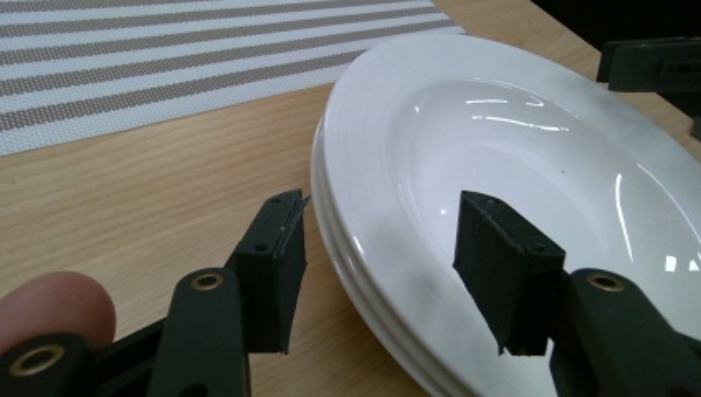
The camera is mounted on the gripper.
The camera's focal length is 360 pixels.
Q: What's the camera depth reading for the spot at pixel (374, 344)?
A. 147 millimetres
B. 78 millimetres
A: A
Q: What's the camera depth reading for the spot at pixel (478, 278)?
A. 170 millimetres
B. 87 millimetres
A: B
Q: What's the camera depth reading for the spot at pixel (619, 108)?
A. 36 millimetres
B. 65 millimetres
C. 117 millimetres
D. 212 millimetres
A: D
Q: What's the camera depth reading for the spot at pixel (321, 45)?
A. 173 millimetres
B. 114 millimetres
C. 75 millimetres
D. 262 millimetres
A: D
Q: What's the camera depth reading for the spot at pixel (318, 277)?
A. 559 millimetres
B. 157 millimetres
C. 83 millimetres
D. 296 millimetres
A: B
